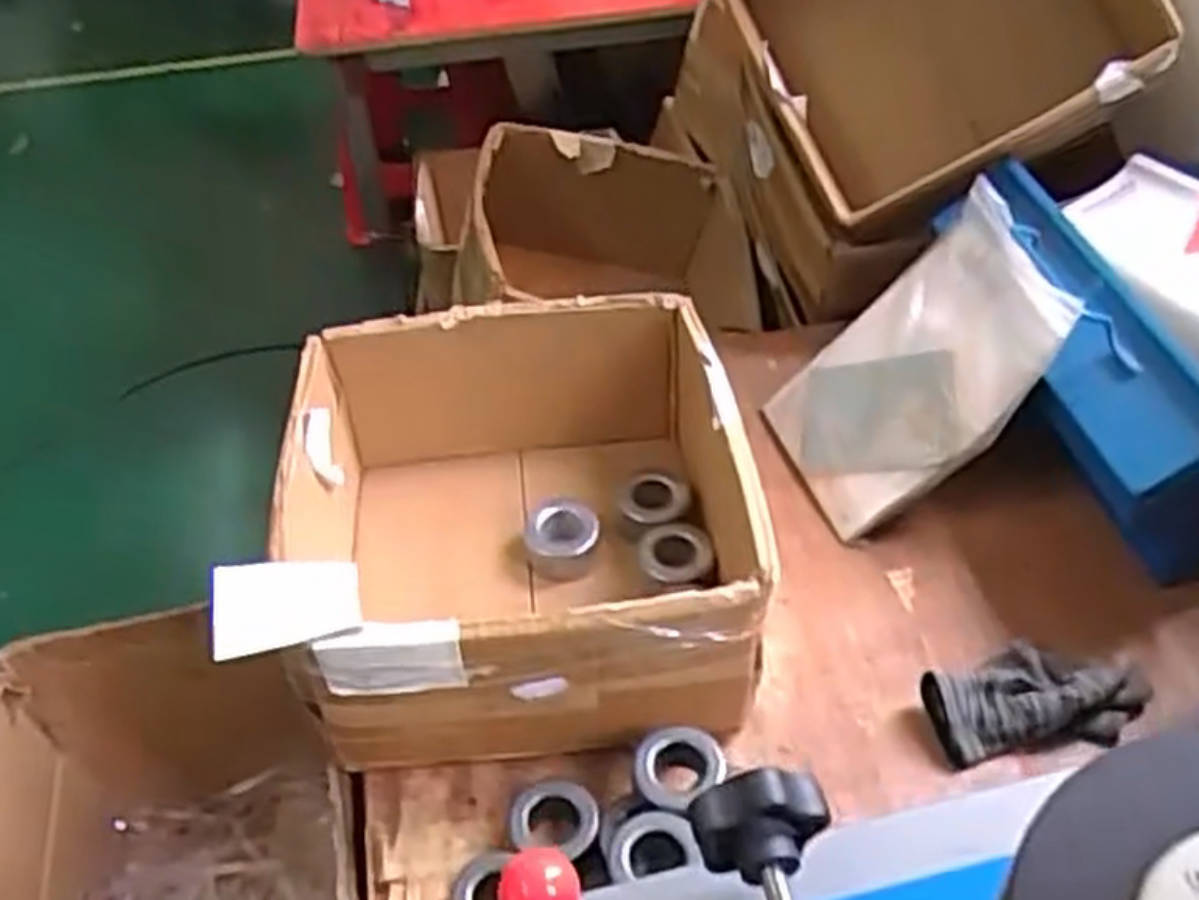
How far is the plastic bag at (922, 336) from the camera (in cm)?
95.7
